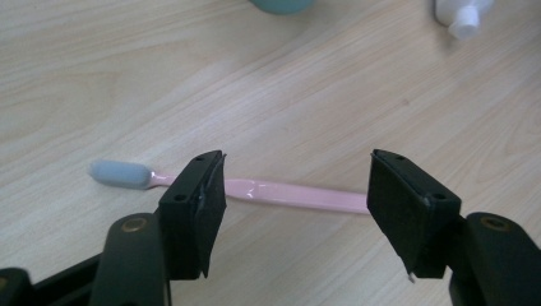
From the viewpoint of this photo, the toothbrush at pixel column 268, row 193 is 6.4 inches away.
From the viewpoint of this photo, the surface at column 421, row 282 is 7.0 inches away.
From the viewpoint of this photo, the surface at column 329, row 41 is 7.9 inches away.
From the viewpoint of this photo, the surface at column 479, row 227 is 2.5 inches away.
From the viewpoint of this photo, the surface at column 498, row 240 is 2.4 inches away.
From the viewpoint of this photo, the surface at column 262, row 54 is 7.3 inches away.
